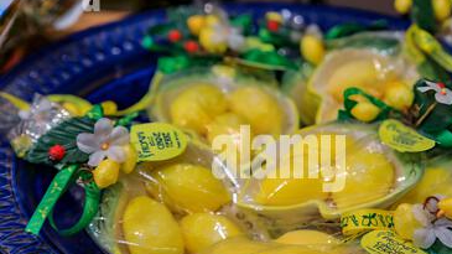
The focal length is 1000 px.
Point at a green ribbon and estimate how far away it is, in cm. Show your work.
Position in the image: (57, 195)
Endpoints: (27, 232), (89, 179)
Apparent size = √((89 - 27)² + (232 - 179)²) = 82 px
True size ≈ 5.0 cm
Distance = focal length × true size / apparent size = 1000 × 5.0 / 82 = 61.0 cm
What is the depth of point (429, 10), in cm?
71.0
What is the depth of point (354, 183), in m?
0.62
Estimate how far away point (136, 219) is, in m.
0.61
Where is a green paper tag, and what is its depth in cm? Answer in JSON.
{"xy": [391, 248], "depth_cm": 56.3}
